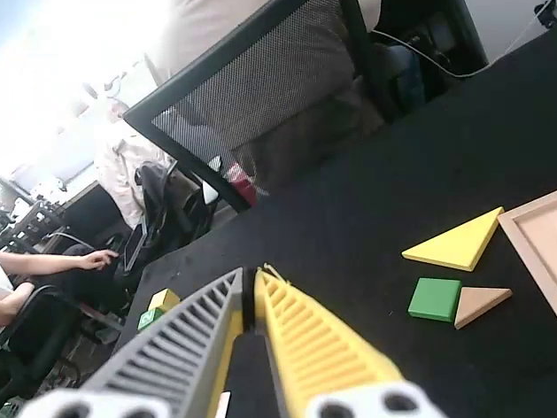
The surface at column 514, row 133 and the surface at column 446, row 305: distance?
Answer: About 8.8 in
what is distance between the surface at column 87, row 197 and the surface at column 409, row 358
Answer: About 79.4 in
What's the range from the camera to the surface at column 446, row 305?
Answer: About 13.4 in
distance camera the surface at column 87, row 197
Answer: About 79.9 in
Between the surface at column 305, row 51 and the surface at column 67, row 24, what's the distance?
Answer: About 67.1 in
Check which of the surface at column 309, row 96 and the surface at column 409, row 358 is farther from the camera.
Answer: The surface at column 309, row 96
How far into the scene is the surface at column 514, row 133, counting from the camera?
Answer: About 17.5 in
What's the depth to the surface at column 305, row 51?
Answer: About 26.3 in
